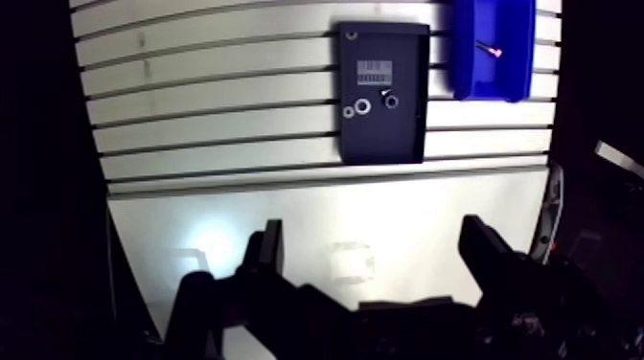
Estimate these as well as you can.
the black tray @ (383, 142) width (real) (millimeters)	135
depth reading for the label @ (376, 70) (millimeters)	503
